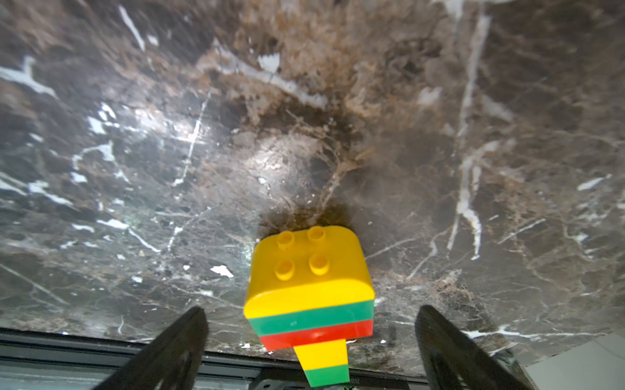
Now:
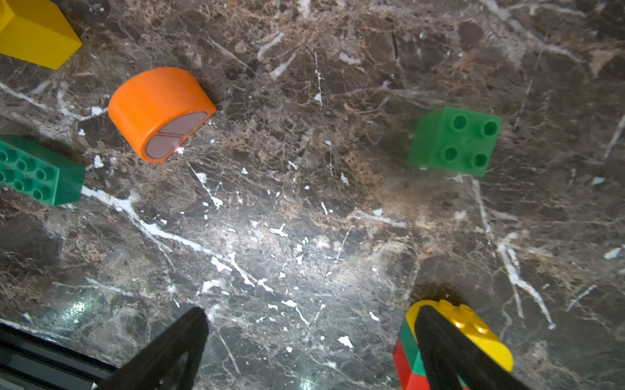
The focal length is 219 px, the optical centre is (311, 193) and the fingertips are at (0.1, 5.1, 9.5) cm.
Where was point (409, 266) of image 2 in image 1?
[321, 180]
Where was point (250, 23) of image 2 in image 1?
out of view
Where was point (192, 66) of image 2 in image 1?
out of view
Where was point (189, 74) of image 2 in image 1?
out of view
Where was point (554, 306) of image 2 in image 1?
[489, 238]
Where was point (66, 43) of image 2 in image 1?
out of view
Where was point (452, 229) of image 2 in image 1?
[407, 123]
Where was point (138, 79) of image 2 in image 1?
out of view
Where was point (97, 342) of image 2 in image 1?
out of view
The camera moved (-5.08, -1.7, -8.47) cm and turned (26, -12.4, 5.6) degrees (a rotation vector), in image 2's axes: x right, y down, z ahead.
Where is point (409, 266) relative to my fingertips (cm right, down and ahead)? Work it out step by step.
Same point in image 1: (321, 180)
Lens distortion: small
Without the rotation = (321, 180) rotated by (-26, 12.4, -5.6) degrees = (377, 282)
Parallax in x = 377 - 409 = -32 px
Pixels from centre = 377 - 311 = 66 px
Depth = (focal length * move right - pixels from centre * move ahead) / parallax = (219 * (-5.08) - 66 * (-8.47)) / (-32) = (-1112.52 - (-559.02)) / (-32) = -553.5 / (-32) = 17.3 cm
Right of the camera: about 7.6 cm
Down from the camera: about 5.4 cm
From the fingertips = (right, down, depth) - fingertips = (7.6, 5.4, 17.3) - (0.1, 5.1, 9.5) = (7.5, 0.3, 7.8) cm
Between the fingers? no
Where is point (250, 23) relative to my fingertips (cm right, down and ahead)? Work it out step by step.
Same point in image 1: out of view, so can't triangulate
Depth by eye: about 15.7 cm
Right of the camera: about -4.4 cm
Down from the camera: about -11.4 cm
From the fingertips = (right, down, depth) - fingertips = (-4.4, -11.4, 15.7) - (0.1, 5.1, 9.5) = (-4.5, -16.5, 6.2) cm
Between the fingers? no
